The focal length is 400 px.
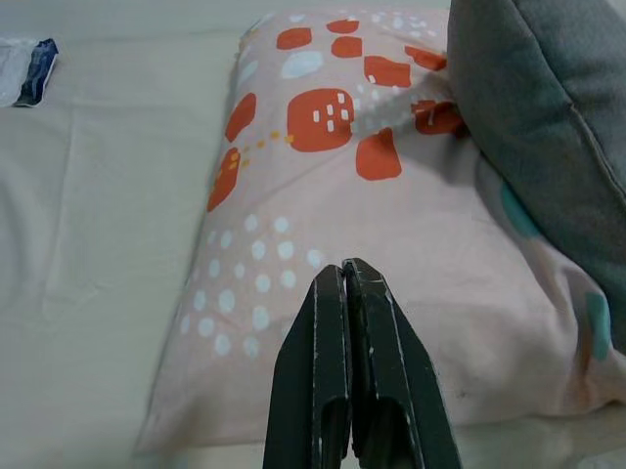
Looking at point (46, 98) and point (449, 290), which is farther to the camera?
point (46, 98)

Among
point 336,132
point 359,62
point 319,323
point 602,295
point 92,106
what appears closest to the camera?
point 319,323

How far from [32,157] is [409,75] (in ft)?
1.750

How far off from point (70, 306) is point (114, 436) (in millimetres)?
152

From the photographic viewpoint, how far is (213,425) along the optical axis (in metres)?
0.291

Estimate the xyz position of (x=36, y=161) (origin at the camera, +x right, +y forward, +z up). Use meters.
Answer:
(-0.403, 0.564, 0.103)

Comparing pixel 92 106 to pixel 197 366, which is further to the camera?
pixel 92 106

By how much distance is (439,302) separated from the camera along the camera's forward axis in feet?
0.907

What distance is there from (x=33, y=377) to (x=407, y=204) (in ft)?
1.234

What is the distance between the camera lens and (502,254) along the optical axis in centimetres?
29.5

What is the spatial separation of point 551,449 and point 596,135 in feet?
0.896

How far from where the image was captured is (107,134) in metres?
0.597

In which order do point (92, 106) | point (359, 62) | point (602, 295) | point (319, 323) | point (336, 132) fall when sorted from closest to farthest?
point (319, 323) → point (602, 295) → point (336, 132) → point (359, 62) → point (92, 106)

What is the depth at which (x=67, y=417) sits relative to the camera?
13.71 inches

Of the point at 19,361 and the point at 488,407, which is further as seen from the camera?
the point at 19,361

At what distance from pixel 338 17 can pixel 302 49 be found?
10.4 cm

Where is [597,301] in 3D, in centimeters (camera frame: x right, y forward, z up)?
(19.3, 27.3, -4.7)

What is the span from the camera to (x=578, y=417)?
33.2cm

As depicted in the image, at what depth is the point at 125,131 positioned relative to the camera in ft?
1.969

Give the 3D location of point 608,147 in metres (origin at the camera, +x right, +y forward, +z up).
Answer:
(0.172, 0.234, 0.052)

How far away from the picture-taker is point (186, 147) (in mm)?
570

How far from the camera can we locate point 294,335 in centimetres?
8.0

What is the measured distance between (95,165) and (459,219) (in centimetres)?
49.7
